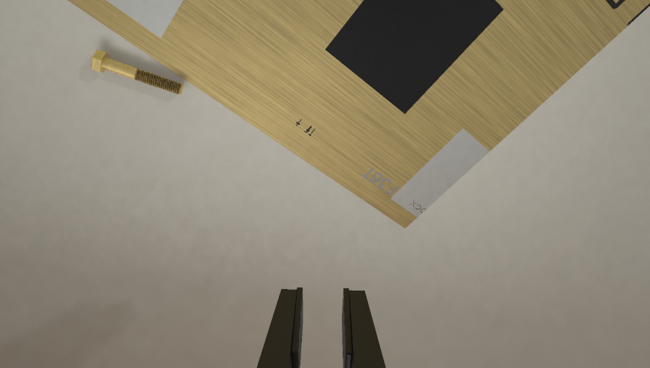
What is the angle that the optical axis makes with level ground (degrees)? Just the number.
58
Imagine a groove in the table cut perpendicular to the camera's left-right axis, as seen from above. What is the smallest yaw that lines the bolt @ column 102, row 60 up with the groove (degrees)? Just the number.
65
